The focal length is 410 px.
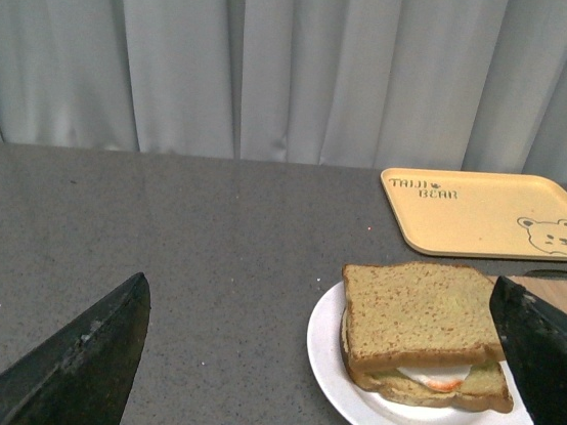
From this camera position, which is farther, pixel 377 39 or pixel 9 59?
pixel 9 59

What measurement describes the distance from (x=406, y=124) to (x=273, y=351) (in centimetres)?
46.3

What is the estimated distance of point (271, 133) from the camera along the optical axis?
708mm

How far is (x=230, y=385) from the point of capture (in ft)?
1.18

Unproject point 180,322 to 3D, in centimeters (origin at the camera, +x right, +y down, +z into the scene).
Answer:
(-10.5, 11.2, 41.8)

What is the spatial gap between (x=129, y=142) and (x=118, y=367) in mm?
730

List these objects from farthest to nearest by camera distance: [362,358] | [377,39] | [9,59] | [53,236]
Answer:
[9,59], [377,39], [53,236], [362,358]

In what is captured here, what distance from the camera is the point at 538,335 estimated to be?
0.08 metres

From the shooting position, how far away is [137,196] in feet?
2.04

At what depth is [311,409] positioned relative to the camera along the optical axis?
34.7 cm

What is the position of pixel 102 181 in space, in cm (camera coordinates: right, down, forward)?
(-29.1, -4.9, 65.3)

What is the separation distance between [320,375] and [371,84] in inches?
18.42

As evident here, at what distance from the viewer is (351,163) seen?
28.77 inches

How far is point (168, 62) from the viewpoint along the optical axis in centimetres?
64.8

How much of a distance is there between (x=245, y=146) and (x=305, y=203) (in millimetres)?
169

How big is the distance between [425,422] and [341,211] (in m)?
0.33

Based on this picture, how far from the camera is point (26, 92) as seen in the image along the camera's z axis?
0.70 metres

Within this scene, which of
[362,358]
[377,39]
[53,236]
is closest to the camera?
[362,358]

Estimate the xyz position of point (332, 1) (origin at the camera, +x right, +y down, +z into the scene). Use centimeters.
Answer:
(7.1, -30.8, 59.2)

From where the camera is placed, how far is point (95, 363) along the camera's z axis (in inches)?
2.90

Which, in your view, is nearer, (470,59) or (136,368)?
(136,368)
